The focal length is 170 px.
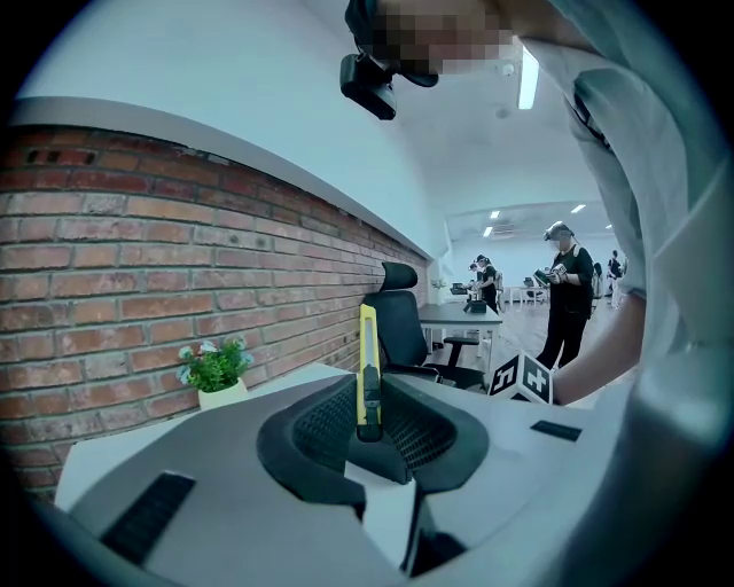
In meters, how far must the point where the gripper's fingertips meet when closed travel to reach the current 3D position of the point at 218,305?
0.50

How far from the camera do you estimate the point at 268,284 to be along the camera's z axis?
531 millimetres

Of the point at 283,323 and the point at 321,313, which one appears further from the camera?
the point at 321,313

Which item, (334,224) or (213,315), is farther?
(334,224)

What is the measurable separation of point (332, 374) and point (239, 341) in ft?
1.07

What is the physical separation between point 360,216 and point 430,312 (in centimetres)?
123.8

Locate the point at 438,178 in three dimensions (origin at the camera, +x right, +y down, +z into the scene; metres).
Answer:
(1.233, -2.012, 2.592)

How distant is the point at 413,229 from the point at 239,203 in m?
1.49

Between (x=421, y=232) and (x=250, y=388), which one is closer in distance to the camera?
(x=250, y=388)

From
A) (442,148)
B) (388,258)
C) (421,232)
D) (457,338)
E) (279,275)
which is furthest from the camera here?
(442,148)

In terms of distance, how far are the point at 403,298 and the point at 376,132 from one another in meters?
1.33

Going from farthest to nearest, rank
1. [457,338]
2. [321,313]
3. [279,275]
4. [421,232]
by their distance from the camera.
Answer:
[421,232] > [457,338] > [321,313] > [279,275]

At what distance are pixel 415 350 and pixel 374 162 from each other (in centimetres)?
129.1

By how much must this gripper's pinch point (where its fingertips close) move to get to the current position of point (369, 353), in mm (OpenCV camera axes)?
(-7, -10, 11)

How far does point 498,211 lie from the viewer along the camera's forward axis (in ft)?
7.65

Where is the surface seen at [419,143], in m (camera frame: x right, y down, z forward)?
(0.813, -2.381, 2.204)

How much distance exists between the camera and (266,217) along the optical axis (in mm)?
520

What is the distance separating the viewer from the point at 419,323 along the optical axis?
4.136 feet

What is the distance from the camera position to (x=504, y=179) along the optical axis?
205.1 cm

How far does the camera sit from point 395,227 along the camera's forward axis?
46.33 inches

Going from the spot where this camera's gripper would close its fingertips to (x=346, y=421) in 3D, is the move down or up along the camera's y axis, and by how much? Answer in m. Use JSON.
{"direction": "down", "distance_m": 0.022}

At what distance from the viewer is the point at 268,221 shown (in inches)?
20.82

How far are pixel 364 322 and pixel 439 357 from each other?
103.31 inches

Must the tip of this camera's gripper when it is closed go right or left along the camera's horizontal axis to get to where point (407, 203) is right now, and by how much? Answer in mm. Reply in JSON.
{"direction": "right", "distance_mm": 373}

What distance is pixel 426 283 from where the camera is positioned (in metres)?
2.56

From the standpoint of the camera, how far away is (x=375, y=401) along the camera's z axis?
98 millimetres

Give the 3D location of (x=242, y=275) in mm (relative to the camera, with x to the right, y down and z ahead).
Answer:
(-377, -52, 455)
